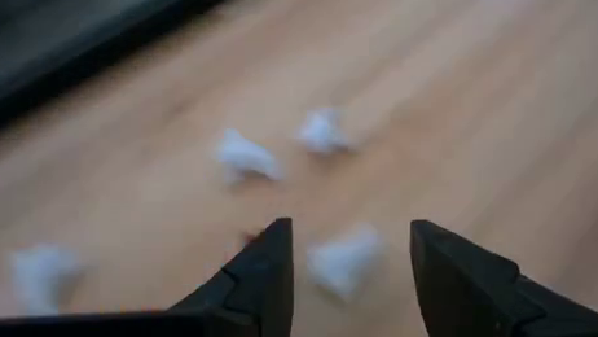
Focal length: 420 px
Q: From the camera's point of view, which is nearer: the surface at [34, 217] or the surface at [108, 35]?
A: The surface at [34, 217]
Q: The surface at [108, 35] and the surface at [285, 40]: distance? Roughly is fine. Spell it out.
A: Eleven centimetres
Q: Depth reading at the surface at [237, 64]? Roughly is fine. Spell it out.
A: Twenty-five centimetres
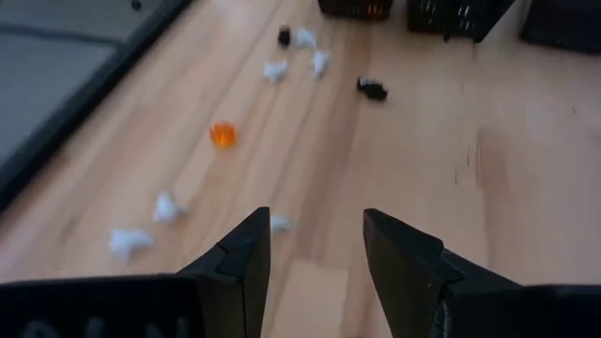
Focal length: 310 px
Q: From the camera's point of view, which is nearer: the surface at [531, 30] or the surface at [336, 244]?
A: The surface at [336, 244]
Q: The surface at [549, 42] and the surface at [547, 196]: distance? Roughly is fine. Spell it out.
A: Twenty-one centimetres
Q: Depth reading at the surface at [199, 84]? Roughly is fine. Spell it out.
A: Thirty-four centimetres
